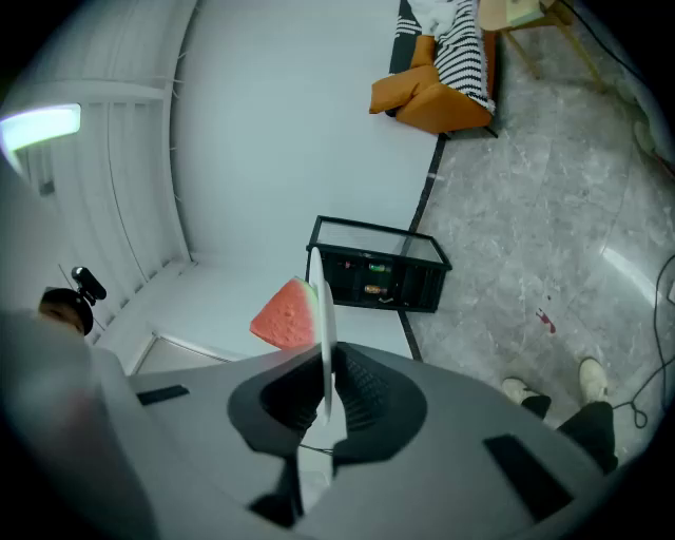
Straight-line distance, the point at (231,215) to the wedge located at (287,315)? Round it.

70 inches

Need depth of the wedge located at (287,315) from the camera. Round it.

5 inches

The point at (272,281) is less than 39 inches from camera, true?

No

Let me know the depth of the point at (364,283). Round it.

52 inches

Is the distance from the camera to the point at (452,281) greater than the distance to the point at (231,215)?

No

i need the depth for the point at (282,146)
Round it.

45 inches

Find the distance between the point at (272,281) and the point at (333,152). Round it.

58 inches

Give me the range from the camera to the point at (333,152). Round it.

46 inches

